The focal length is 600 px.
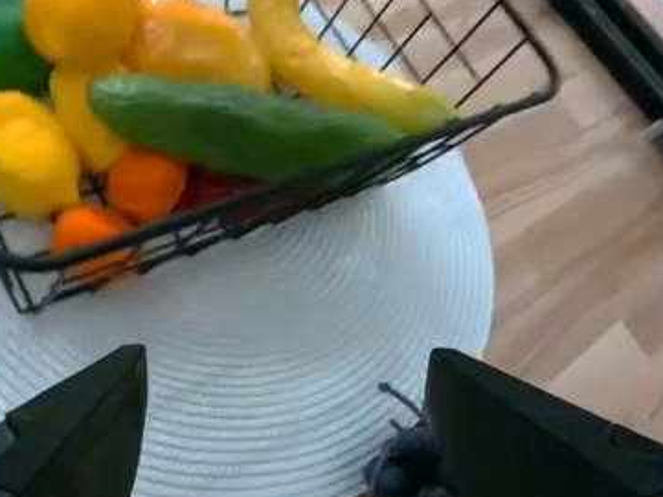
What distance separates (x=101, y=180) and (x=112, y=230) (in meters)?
0.043

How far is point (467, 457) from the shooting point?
95 mm

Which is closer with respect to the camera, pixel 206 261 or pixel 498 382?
pixel 498 382

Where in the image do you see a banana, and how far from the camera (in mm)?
(324,50), 354 mm

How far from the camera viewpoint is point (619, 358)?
426 mm

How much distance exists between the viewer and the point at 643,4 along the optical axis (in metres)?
0.667

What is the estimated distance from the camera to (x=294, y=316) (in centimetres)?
32.9

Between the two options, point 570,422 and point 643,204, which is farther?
point 643,204

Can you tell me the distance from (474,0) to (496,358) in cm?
33.0

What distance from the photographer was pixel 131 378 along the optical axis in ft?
0.286

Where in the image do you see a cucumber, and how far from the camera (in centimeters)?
[250, 121], 28.3 centimeters

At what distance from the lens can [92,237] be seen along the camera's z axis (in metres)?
0.263

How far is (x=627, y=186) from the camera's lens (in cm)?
51.9

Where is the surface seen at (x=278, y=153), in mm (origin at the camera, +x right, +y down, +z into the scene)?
(-27, -46, 289)

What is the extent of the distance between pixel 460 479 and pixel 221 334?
0.732ft

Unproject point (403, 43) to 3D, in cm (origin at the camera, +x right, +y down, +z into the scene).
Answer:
(5.3, -15.8, 47.8)

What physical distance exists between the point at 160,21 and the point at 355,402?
0.230 m

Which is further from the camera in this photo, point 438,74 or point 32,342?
point 438,74

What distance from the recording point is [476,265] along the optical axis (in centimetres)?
40.6
